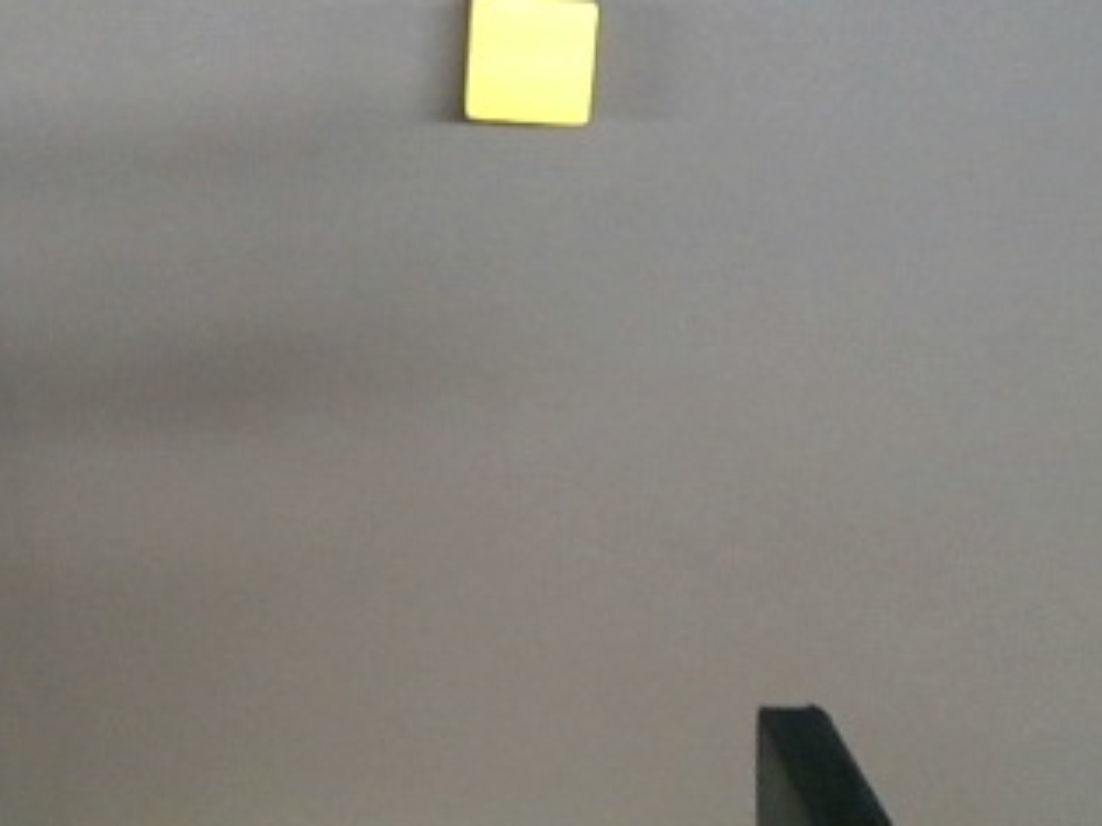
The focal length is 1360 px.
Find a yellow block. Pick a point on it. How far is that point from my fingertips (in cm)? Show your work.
Where the fingertips would meet: pixel (360, 733), depth ≈ 16.4 cm
Yellow block: pixel (530, 68), depth ≈ 55.2 cm
Ahead = object depth - fingertip depth = 55.2 - 16.4 = 38.8 cm
Right of the fingertips ≈ 4.4 cm
Down from the fingertips ≈ -13.0 cm
Total distance = sqrt(ahead^2 + right^2 + down^2) = sqrt(38.8^2 + 4.4^2 + (-13.0)^2) = 41.2 cm
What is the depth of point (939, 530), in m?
0.639
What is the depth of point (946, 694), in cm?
65.8
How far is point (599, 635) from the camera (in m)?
0.651
